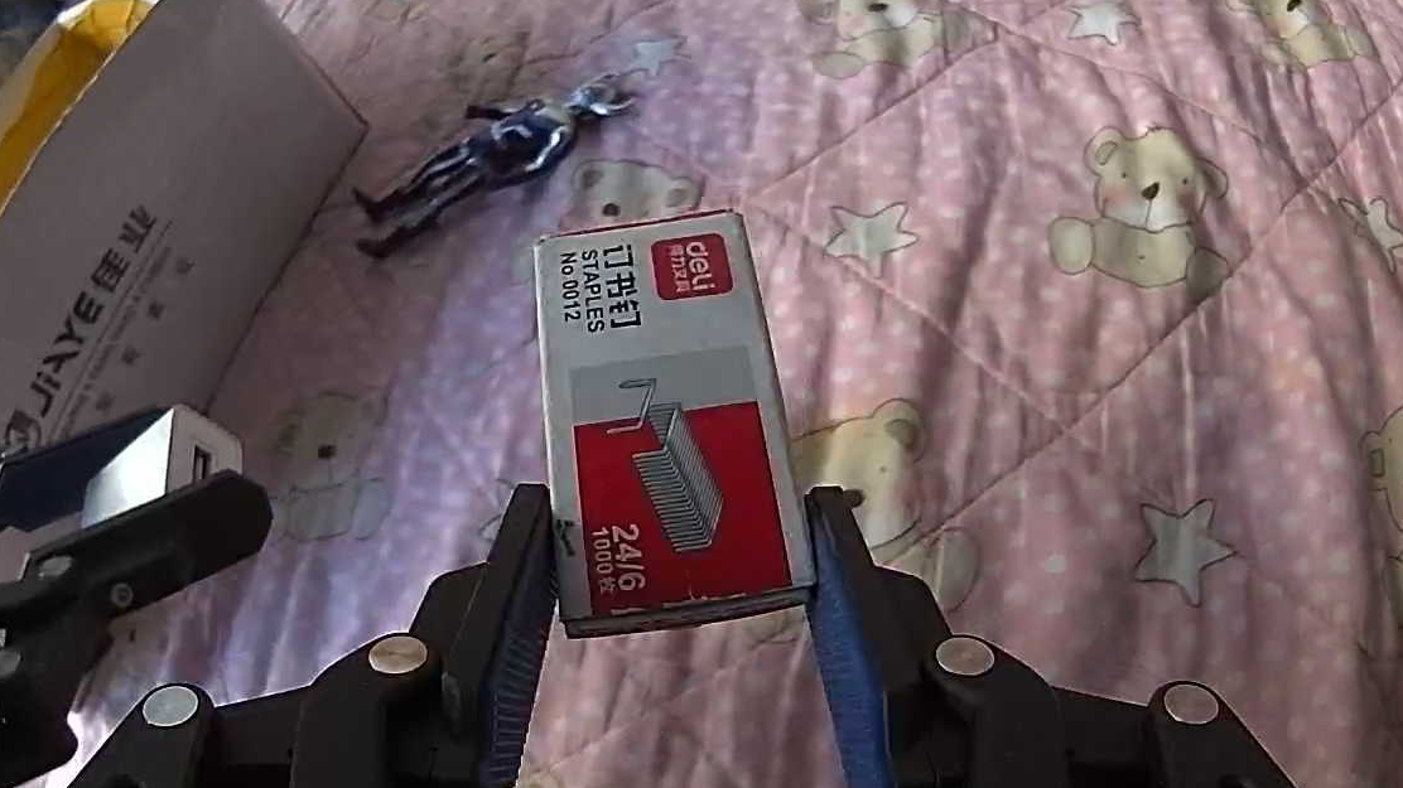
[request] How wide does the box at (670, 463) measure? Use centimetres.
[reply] 3.6cm
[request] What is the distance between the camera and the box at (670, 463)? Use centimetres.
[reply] 11.2cm
